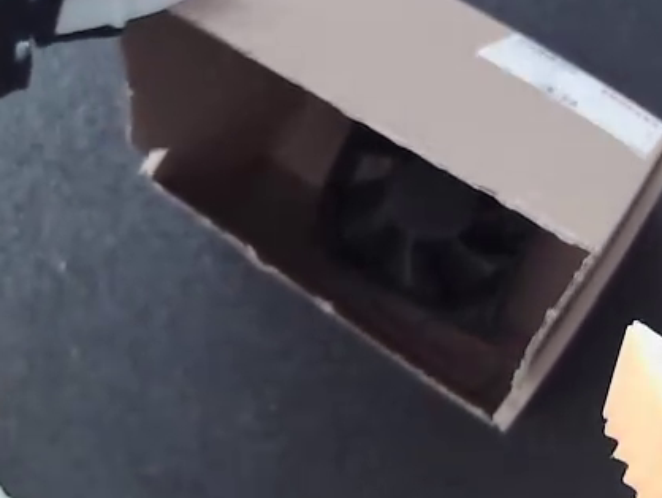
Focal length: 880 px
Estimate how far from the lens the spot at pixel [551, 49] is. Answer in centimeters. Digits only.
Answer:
40.5
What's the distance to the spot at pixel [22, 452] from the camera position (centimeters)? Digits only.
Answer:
43.0
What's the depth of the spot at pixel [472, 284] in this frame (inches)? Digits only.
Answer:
14.8
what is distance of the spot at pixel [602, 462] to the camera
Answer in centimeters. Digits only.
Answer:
37.0
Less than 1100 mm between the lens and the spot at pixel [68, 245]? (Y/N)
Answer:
Y
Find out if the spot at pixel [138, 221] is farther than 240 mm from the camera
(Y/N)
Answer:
Y
